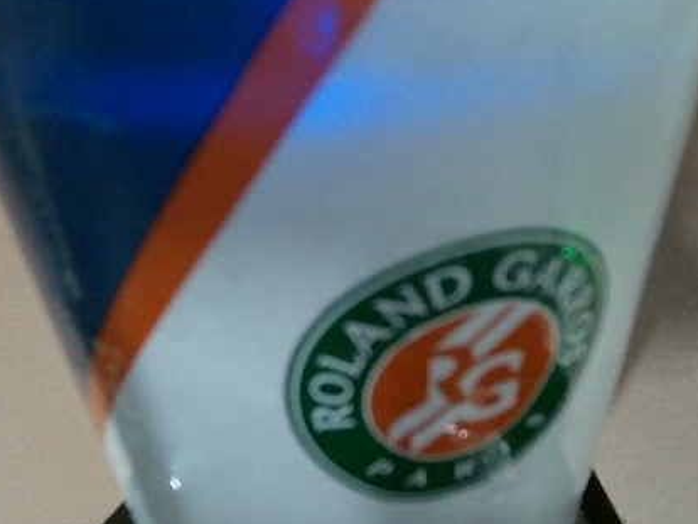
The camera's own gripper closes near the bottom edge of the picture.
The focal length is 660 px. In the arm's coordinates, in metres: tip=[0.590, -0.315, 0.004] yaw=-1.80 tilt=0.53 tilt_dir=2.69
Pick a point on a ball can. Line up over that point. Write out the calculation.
Ball can: at (430, 179)
Going straight down, the gripper lands at: (385, 459)
Error right in the picture ≈ 0.021 m
Error up in the picture ≈ 0.119 m
Picture right, in the arm's axes = (cos(yaw), sin(yaw)) = (cos(-1.80), sin(-1.80)) = (-0.227, -0.974)
Picture up, in the arm's axes = (-sin(yaw), cos(yaw)) = (0.974, -0.227)
Move = error right × picture right + error up × picture up = 0.021 × (-0.227, -0.974) + 0.119 × (0.974, -0.227) = (0.111, -0.047) m
New position = tip + move = (0.590, -0.315) + (0.111, -0.047) = (0.701, -0.362) m
Distance to move = √(0.111² + (-0.047)²) = 0.121 m
Already lined up (within 0.02 m)? 0.121 ≥ 0.02, so no
